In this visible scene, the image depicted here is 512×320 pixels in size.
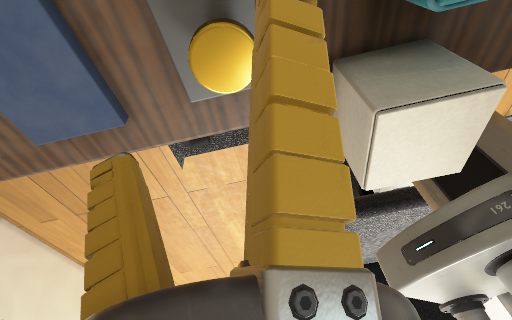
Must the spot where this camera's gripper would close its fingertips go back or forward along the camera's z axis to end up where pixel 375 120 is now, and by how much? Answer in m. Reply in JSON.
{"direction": "forward", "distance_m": 0.116}

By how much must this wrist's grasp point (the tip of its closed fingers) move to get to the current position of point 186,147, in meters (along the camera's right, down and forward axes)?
(-0.199, -0.022, 0.610)

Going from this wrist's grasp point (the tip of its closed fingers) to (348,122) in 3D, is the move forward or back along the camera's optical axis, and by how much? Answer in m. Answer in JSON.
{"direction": "forward", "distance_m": 0.190}

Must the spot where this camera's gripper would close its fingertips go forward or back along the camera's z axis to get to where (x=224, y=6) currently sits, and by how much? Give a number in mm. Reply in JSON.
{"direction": "forward", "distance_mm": 127}

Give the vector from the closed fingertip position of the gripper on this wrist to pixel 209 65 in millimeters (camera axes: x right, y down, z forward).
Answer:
(-33, -76, 101)

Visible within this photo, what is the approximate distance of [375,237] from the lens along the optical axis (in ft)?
4.007

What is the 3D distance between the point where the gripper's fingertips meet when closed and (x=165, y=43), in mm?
211

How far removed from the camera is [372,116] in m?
0.254

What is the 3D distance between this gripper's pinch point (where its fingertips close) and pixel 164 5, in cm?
20.9

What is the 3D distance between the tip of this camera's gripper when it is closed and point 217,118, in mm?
257

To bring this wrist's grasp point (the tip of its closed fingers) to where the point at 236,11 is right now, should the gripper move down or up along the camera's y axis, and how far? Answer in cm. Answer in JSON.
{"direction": "up", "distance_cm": 14.7}

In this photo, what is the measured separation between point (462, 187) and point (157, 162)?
134.2 cm

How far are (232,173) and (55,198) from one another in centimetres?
110.9

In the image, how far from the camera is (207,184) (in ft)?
5.180

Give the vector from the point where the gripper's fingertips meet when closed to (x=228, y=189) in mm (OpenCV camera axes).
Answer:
(-170, 210, 1491)

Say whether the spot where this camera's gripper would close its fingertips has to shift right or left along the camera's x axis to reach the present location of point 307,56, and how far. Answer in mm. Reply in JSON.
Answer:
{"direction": "right", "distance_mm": 25}

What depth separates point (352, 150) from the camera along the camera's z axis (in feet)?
1.107

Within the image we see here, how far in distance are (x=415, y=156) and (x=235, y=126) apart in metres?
0.252

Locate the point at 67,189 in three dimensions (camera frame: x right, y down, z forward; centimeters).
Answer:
(-113.6, 17.8, 149.0)

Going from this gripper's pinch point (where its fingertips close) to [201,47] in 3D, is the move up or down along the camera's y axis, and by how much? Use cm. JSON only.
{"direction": "up", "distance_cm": 8.8}
